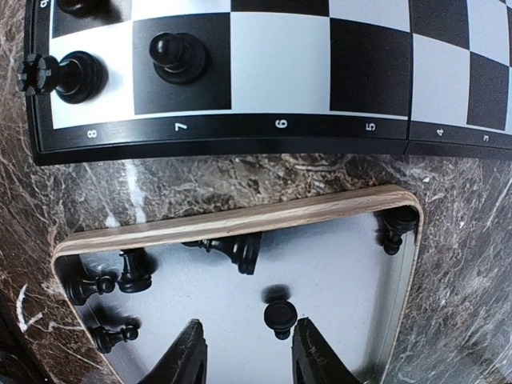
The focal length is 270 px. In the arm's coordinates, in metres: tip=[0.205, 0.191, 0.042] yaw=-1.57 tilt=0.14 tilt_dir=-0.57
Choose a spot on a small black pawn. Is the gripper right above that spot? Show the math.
Small black pawn: at (106, 338)
Going straight down, the gripper lands at: (244, 282)
Gap right in the image ≈ -0.074 m
Gap up in the image ≈ -0.030 m
Image right, in the arm's axes = (cos(yaw), sin(yaw)) = (cos(-1.57), sin(-1.57)) = (0.001, -1.000)
Image up, in the arm's axes = (-sin(yaw), cos(yaw)) = (1.000, 0.001)
Move = gap right × image right + gap up × image up = -0.074 × (0.001, -1.000) + (-0.030) × (1.000, 0.001) = (-0.030, 0.074) m
Target = tip + move = (0.205, 0.191) + (-0.030, 0.074) = (0.175, 0.265) m
Length of the move = √((-0.030)² + 0.074²) = 0.080 m
Lined up (within 0.02 m)? 0.080 ≥ 0.02, so no
